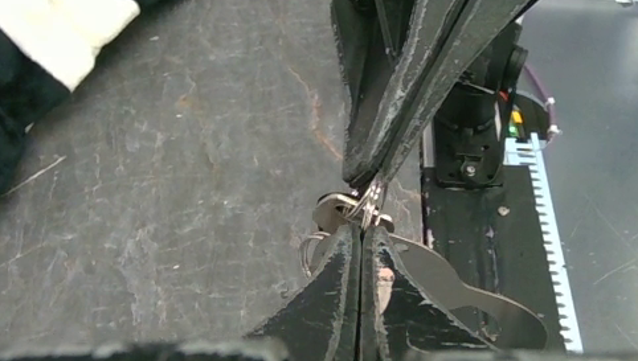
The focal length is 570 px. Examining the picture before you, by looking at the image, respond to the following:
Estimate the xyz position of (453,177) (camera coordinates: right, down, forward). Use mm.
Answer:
(138, -3, 574)

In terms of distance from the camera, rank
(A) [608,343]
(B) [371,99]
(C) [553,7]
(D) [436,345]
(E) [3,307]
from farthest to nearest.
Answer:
(C) [553,7] → (E) [3,307] → (A) [608,343] → (B) [371,99] → (D) [436,345]

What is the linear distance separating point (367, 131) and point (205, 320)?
1.221 feet

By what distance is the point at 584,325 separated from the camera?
1.573 feet

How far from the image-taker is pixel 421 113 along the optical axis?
16.2 centimetres

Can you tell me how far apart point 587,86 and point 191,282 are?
1.655 ft

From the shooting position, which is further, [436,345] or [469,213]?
[469,213]

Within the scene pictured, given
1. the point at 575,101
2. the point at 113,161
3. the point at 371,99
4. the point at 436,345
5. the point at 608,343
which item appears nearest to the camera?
the point at 436,345

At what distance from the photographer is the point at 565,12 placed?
0.757 metres

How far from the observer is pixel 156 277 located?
52.3 centimetres

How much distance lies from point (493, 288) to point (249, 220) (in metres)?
0.236

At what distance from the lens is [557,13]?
29.67 inches

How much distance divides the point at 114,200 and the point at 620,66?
60.9 cm

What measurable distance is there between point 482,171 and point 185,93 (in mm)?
343

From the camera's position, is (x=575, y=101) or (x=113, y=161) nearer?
(x=113, y=161)

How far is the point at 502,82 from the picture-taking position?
527mm

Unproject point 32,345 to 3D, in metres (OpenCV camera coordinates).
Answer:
(-0.231, 0.134, 0.486)

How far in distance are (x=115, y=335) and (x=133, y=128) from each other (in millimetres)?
234

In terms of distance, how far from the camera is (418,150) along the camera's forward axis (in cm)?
61.5

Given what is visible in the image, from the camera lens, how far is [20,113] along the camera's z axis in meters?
0.564

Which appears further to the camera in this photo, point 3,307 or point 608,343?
point 3,307

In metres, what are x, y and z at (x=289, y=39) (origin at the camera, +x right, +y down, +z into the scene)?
(-0.036, -0.180, 0.727)

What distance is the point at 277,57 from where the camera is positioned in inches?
27.75
